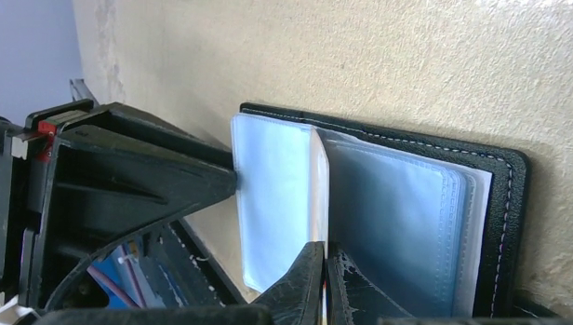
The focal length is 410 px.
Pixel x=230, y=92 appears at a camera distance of 23.6cm.
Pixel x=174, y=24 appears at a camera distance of 29.2cm.
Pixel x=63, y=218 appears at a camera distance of 21.1cm.
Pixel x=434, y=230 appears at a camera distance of 11.8cm.
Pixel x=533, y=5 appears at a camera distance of 9.1cm.
